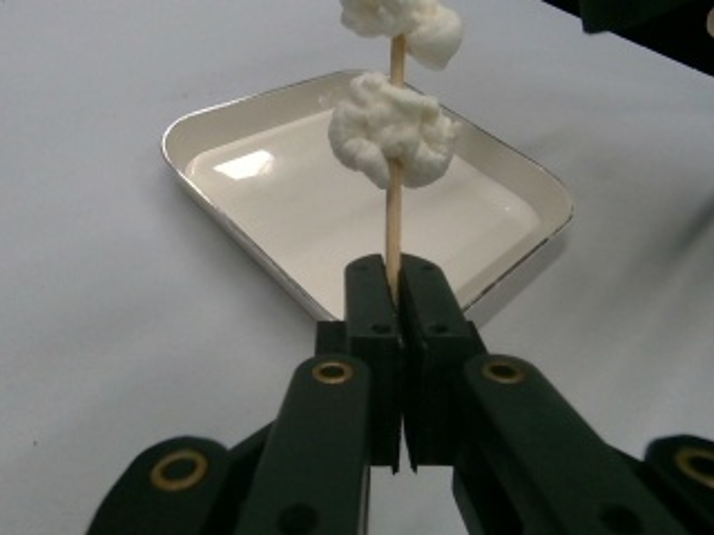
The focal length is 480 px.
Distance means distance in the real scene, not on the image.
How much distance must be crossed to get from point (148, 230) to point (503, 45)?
0.345 meters

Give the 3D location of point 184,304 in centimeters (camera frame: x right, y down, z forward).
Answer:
(-6.1, 1.3, 16.8)

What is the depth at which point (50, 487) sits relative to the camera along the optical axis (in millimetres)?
121

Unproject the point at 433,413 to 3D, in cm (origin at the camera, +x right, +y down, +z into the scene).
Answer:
(1.2, 2.3, 7.5)

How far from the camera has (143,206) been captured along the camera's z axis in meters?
0.197

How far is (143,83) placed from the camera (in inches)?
10.30

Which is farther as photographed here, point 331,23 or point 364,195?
point 331,23

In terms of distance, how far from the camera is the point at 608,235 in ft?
0.810

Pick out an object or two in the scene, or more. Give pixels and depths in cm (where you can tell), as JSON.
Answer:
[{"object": "shallow rectangular tray", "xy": [293, 212], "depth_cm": 21.0}, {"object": "wooden skewer", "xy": [391, 230]}]

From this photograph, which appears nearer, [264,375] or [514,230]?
[264,375]

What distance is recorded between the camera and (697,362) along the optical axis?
199mm

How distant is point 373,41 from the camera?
1.189ft

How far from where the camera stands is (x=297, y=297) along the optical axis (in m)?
0.169

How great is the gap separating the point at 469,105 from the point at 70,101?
233mm

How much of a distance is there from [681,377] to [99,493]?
0.205 m

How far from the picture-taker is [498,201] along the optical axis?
0.798 feet

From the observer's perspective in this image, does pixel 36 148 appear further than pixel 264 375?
Yes

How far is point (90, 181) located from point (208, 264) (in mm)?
70
